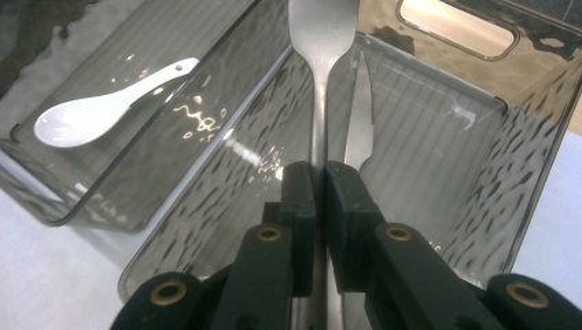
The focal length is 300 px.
[request] So how far away from us is point (459, 194) in this picture? Measure in inches.
[reply] 8.8 inches
[request] camera to the fork at (321, 41) distance pls
Measure in inches.
[reply] 4.8 inches
[request] Give me the range from the camera to the knife at (358, 117). Measure in inches.
[reply] 9.6 inches
[request] Seen from the camera, which is farther off, point (533, 151) or point (40, 259)?
[reply] point (40, 259)
[request] What's the straight distance from the fork at (321, 41) over to the knife at (358, 117)? Measure in inches.
[reply] 5.1 inches
[request] So how far is point (464, 175) from point (150, 146)? Measure in inches.
[reply] 8.8 inches
[request] Give me the depth of point (297, 193). Measure in inches.
[reply] 3.2 inches
